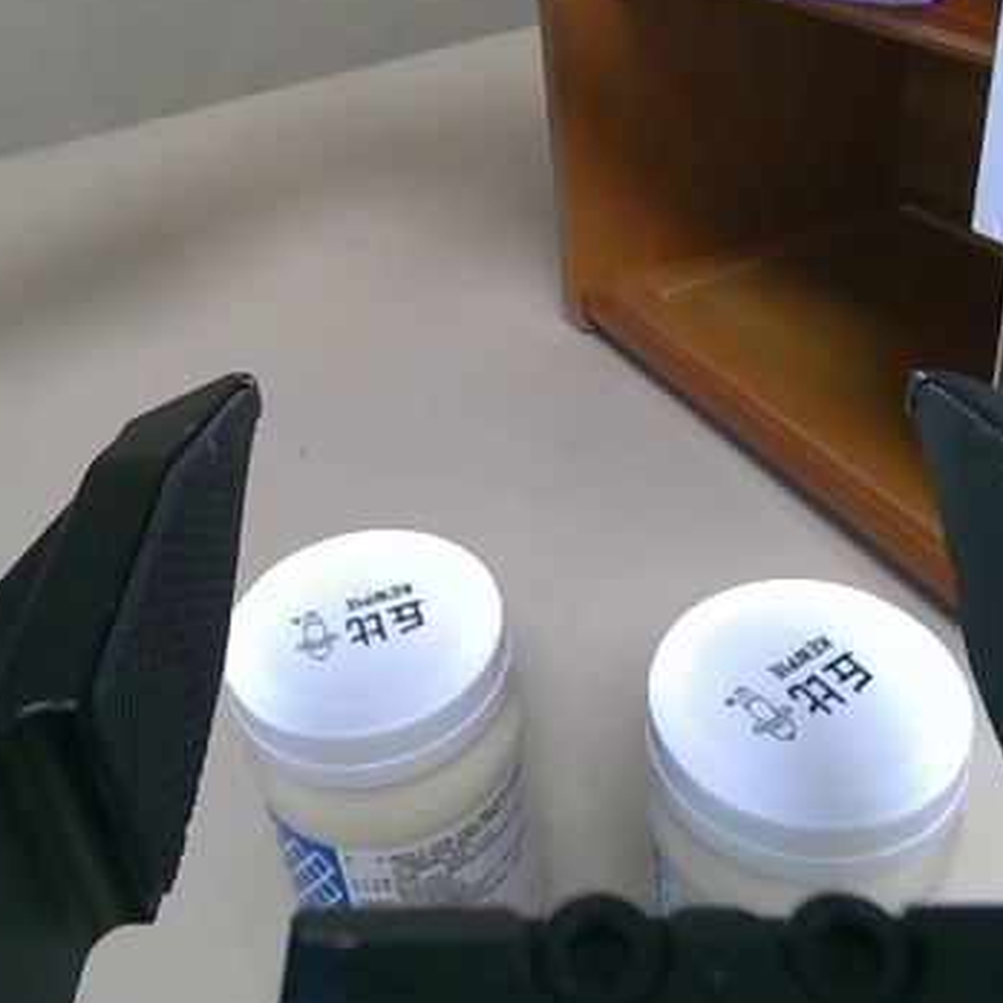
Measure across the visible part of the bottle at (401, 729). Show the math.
Actual size ≈ 4.6 cm
Opposite edges: (252, 753), (519, 711)
Size in the image = √((519 − 252)² + (753 − 711)²) = 270 px
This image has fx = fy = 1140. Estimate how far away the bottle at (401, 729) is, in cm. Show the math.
Depth = focal length × actual size ÷ size in the image = 1140 × 4.6 ÷ 270 = 19.4 cm
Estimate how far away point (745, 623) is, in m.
0.187
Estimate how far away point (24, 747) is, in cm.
6.7
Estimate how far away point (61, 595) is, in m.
0.075
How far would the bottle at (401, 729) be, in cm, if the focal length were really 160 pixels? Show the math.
Depth = focal length × actual size ÷ size in the image = 160 × 4.6 ÷ 270 = 2.7 cm
